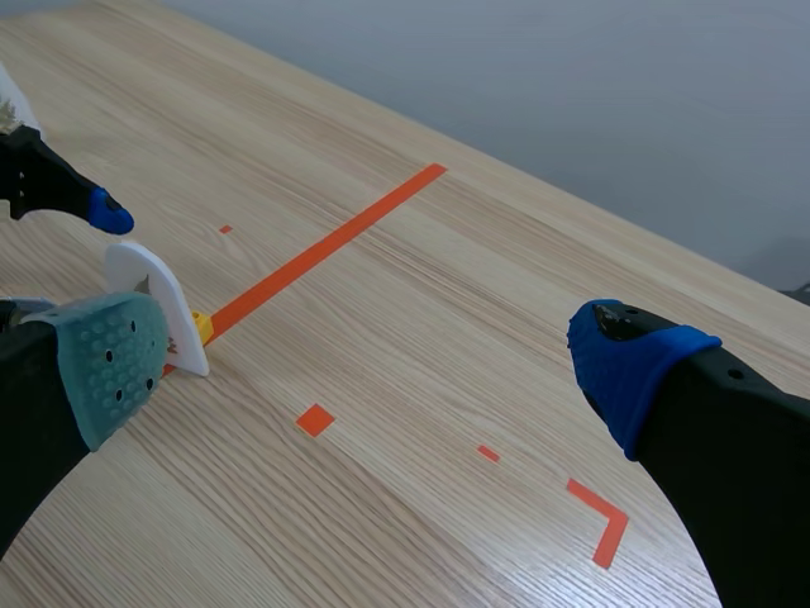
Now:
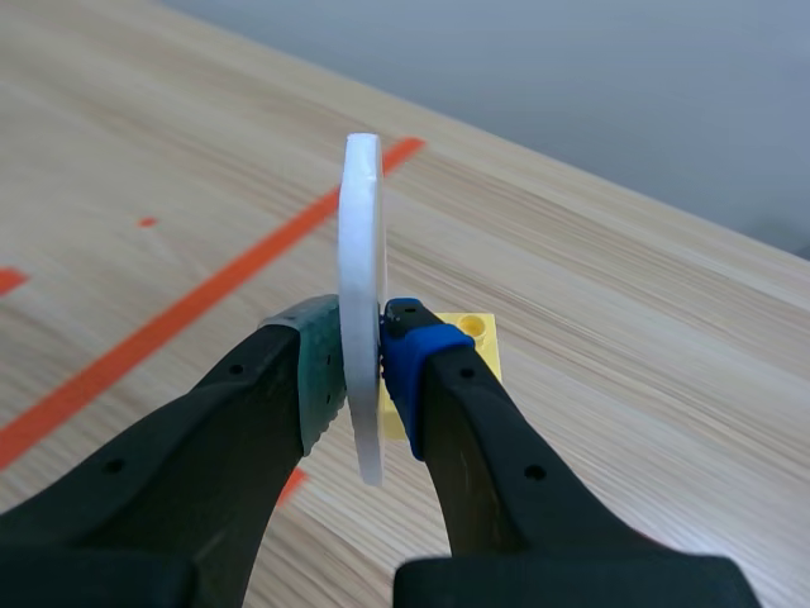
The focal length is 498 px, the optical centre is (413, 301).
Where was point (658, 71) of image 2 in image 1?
[678, 95]
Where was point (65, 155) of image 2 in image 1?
[162, 172]
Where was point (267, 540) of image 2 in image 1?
[307, 458]
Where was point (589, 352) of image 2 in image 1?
[556, 348]
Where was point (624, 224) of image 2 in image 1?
[605, 246]
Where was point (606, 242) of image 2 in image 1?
[587, 261]
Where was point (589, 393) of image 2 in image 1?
[550, 378]
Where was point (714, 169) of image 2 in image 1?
[733, 187]
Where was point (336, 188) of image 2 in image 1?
[370, 208]
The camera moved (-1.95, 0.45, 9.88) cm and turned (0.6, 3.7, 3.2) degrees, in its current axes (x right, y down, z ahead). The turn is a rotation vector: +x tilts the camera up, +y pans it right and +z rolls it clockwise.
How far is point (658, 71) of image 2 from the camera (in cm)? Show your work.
Match in image 1: (678, 95)
Lens distortion: small
Corrected for the turn = (678, 95) rotated by (-0.6, -3.7, -3.2) degrees = (626, 94)
Shift in x = 626 - 658 = -32 px
Pixels from centre = 626 - 413 = 213 px
Depth = (focal length * move right - pixels from centre * move ahead) / shift = (498 * (-1.95) - 213 * 9.88) / (-32) = (-971.1 - 2104.44) / (-32) = -3075.54 / (-32) = 96.1 cm
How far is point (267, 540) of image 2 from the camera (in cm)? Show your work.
Match in image 1: (307, 458)
Lens distortion: small
Corrected for the turn = (307, 458) rotated by (-0.6, -3.7, -3.2) degrees = (282, 473)
Shift in y = 473 - 540 = -67 px
Pixels from centre = 473 - 301 = 172 px
Depth = (focal length * move down - pixels from centre * move ahead) / shift = (498 * 0.45 - 172 * 9.88) / (-67) = (224.1 - 1699.36) / (-67) = -1475.26 / (-67) = 22.0 cm
